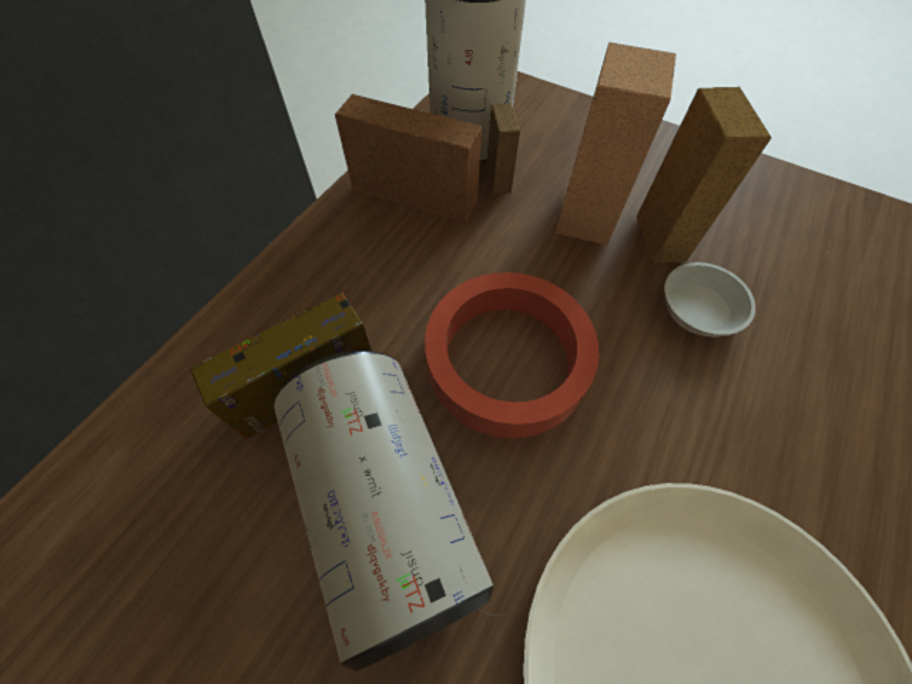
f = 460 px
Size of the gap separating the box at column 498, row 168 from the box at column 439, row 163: 1.4 cm
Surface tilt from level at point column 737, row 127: 0°
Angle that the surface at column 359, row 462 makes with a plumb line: 90°
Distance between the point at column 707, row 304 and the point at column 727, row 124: 11.2 cm
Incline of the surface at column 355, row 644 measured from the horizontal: 43°
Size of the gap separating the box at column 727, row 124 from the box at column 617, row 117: 1.7 cm
